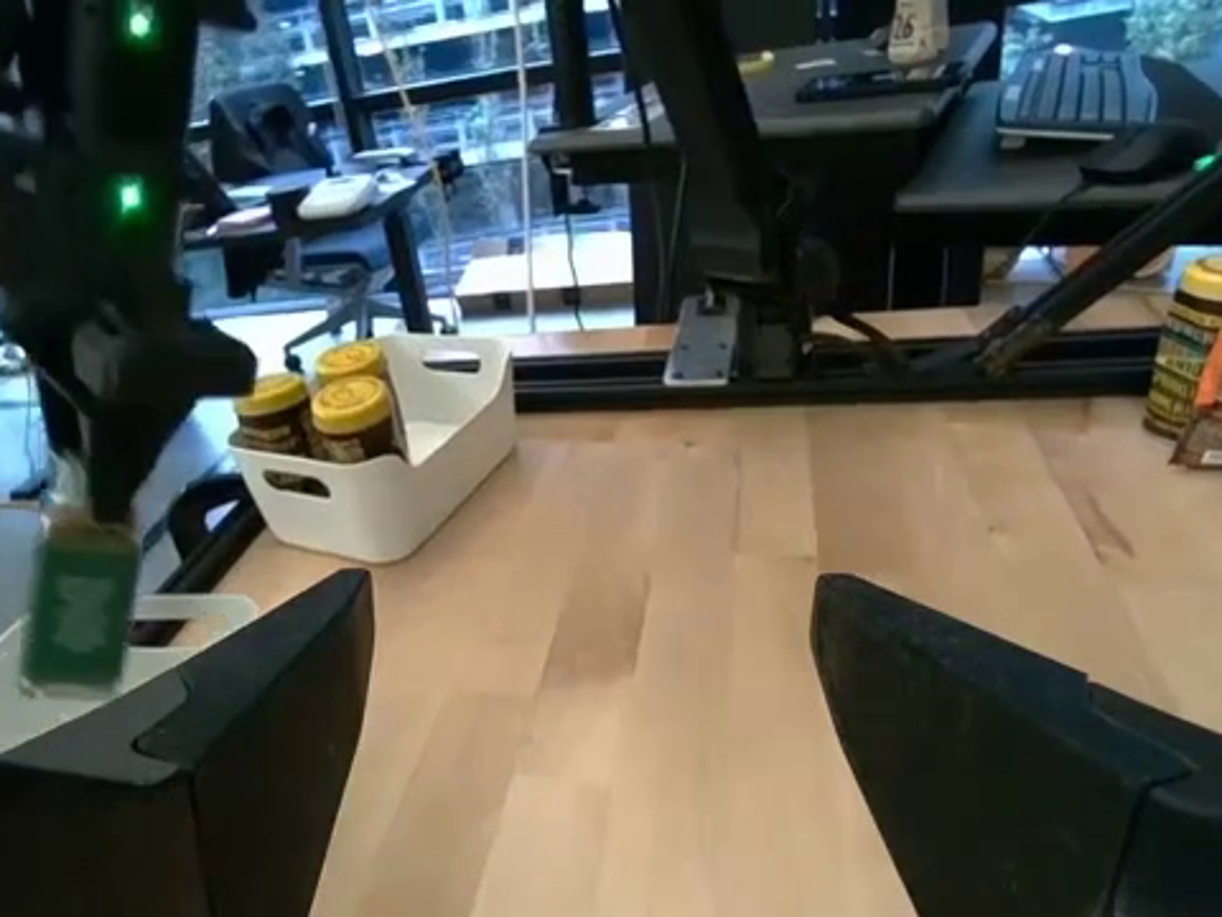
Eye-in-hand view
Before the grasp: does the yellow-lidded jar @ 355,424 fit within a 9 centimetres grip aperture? Yes
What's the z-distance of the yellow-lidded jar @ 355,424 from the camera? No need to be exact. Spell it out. Fifty centimetres
